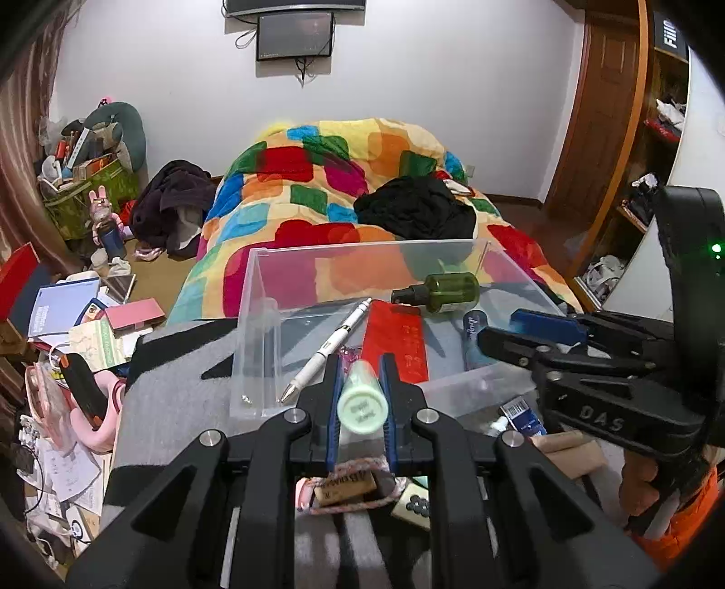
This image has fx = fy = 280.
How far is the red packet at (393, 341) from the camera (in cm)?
25.2
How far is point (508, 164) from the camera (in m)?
1.831
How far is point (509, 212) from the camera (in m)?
1.955
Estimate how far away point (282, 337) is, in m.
0.258
